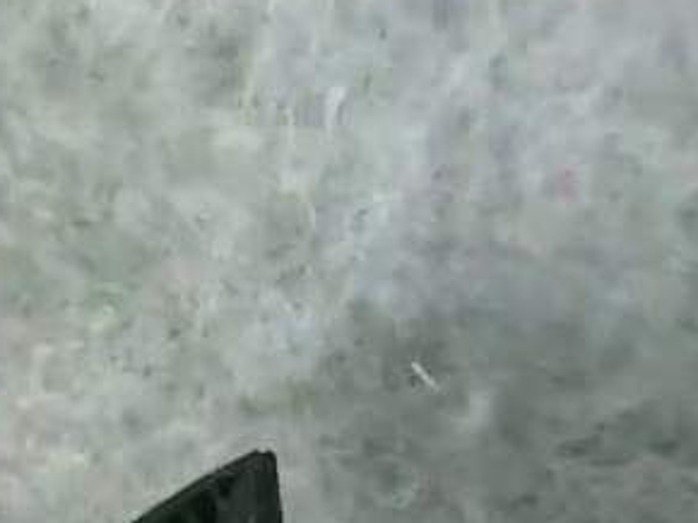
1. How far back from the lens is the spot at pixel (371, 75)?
12.5 cm
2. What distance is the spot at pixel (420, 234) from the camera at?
12.9 cm
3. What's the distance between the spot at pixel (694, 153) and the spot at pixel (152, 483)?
7.7 cm
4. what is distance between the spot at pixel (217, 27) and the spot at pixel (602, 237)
5.1 cm
